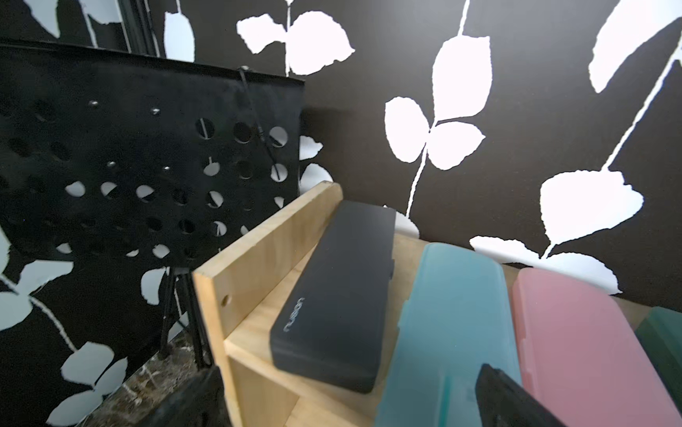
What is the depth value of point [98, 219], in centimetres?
36 centimetres

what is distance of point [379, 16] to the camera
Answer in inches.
14 inches

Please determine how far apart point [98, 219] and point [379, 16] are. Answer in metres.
0.45 metres

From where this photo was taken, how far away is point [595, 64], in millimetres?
289 millimetres

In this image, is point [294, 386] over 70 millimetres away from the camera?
Yes

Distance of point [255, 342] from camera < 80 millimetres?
No

